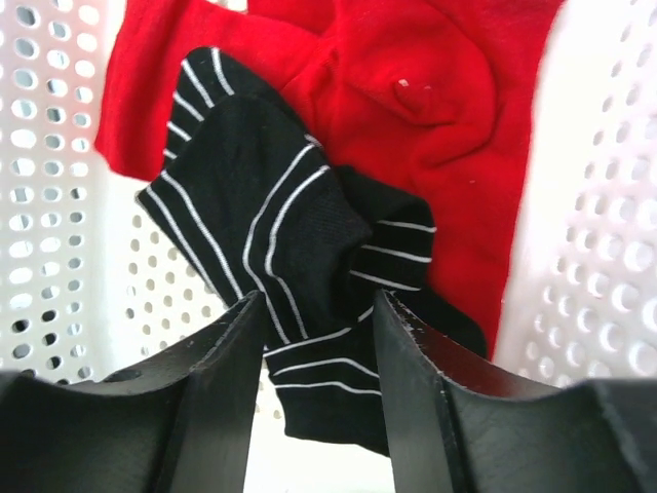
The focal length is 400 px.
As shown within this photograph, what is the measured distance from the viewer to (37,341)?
0.579ft

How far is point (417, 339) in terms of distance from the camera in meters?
0.10

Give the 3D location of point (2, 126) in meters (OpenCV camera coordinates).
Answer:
(-0.122, -0.046, 0.148)

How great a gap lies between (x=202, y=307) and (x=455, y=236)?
0.394 feet

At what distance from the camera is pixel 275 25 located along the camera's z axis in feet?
0.49

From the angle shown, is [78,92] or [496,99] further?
[78,92]

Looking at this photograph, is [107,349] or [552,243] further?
[107,349]

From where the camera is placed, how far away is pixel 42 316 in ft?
0.59

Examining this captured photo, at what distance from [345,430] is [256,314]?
0.07m

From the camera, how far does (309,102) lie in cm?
14.4

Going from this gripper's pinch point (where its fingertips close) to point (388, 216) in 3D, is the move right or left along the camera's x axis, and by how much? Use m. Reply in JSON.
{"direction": "right", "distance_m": 0.025}

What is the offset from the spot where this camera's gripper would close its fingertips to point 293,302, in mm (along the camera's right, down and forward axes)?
(-9, -1, 1)

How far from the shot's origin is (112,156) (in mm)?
172

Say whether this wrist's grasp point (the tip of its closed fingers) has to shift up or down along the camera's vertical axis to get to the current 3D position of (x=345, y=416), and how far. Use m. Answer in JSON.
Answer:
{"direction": "down", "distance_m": 0.049}

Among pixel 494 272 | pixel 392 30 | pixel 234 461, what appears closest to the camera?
pixel 234 461

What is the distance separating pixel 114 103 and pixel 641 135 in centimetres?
19.0

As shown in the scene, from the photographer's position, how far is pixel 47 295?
17.7cm

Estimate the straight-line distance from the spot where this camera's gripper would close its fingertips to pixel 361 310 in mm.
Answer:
18

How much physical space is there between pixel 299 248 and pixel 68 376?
0.14m

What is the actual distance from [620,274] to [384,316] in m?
0.07

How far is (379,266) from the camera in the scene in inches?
5.96

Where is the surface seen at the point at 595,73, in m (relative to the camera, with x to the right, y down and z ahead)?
(0.090, -0.059, 0.134)

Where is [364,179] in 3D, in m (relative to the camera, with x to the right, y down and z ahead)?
(0.012, -0.024, 0.138)

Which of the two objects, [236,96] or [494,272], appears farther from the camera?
[494,272]

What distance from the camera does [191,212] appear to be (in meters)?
0.15

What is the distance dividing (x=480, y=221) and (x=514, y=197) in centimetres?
1.5

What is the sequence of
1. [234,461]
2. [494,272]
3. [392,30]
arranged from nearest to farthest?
[234,461]
[392,30]
[494,272]
